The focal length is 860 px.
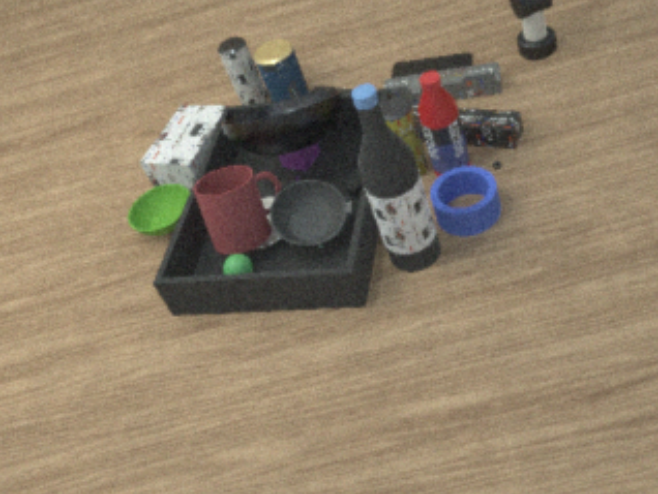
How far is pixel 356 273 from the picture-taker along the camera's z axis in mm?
1185

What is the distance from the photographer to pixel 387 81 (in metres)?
1.496

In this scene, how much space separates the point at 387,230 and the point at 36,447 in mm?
560

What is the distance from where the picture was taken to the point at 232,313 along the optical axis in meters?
1.280

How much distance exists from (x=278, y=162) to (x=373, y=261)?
31.4cm

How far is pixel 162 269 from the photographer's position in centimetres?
127.4

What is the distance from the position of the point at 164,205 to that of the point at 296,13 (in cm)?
58.4

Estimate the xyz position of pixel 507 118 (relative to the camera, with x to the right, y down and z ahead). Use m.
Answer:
(0.282, -0.202, 1.335)

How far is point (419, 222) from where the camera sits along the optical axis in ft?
3.838

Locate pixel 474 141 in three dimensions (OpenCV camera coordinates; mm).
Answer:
(234, -169, 1366)

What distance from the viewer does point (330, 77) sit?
162.1cm

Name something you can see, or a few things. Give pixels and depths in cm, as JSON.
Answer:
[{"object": "box", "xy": [454, 81], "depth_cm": 144.3}, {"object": "can", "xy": [243, 71], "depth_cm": 155.6}]

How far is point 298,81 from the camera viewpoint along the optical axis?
155.9 centimetres

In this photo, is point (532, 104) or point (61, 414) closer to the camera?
point (61, 414)

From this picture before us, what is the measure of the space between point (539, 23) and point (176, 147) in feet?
2.162

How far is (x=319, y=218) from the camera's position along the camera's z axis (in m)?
1.329
